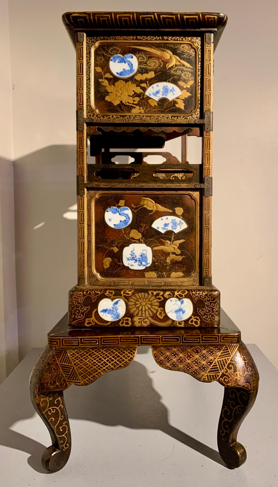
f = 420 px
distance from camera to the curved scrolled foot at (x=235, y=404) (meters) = 0.650
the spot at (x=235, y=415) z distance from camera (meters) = 0.646
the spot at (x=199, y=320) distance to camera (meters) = 0.666
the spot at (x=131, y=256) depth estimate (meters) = 0.677
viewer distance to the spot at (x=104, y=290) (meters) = 0.663
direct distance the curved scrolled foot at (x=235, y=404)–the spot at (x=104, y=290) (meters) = 0.267
